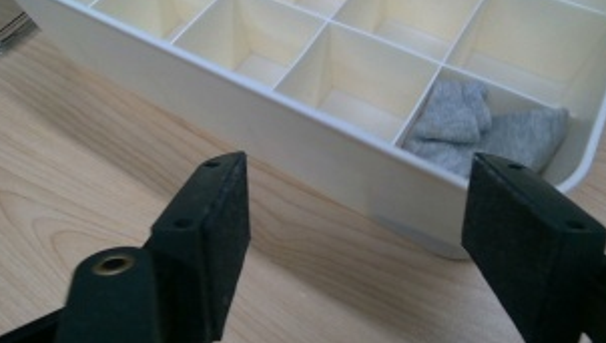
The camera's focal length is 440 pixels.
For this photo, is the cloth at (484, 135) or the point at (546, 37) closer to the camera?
cloth at (484, 135)
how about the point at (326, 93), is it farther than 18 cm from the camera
Yes
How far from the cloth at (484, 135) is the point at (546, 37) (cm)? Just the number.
7.9
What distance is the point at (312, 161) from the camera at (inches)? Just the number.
7.0
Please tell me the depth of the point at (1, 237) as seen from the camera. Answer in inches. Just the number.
8.7
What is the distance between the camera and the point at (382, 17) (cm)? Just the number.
25.3
